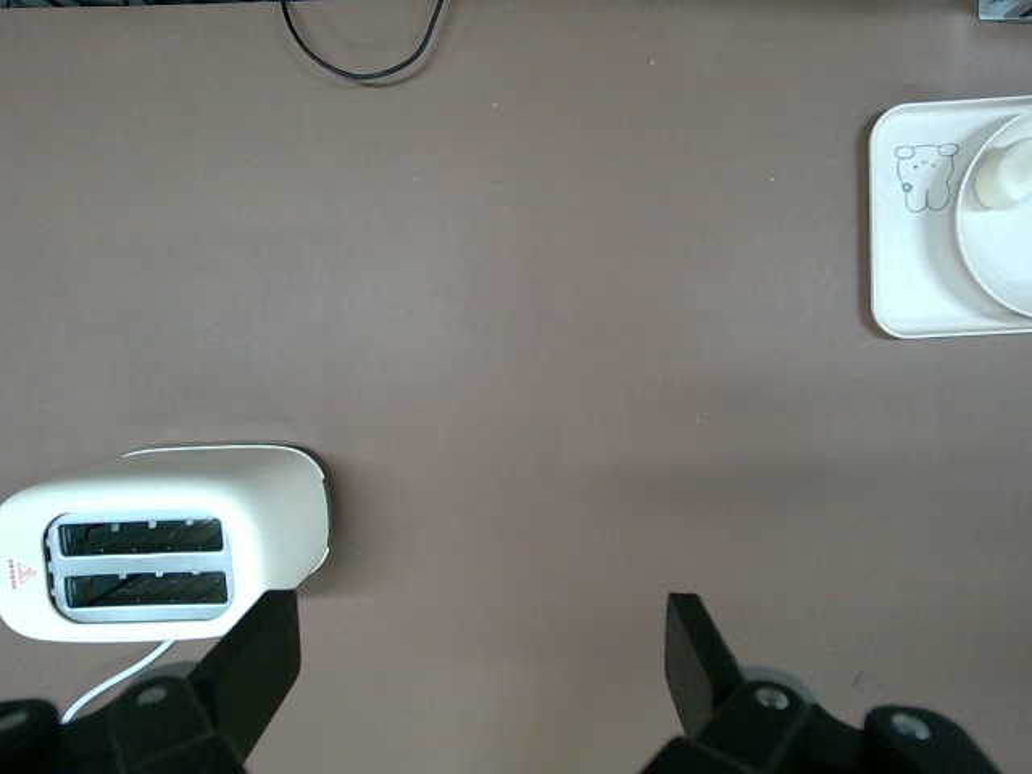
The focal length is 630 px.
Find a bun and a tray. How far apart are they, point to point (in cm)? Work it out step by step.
Bun: pixel (1003, 168), depth: about 56.4 cm
Tray: pixel (913, 273), depth: about 60.2 cm
Offset in the image plane: about 10.5 cm
Depth offset = 60.2 - 56.4 = 3.8 cm
Straight-line distance = sqrt(offset in the image plane^2 + depth offset^2) = sqrt(10.5^2 + 3.8^2) = 11.2 cm
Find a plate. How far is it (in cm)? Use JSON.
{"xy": [1003, 257], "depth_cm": 60.0}
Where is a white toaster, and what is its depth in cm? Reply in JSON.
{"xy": [160, 539], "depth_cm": 52.4}
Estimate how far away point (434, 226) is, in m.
0.609
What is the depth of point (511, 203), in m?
0.606
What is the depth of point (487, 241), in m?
0.609
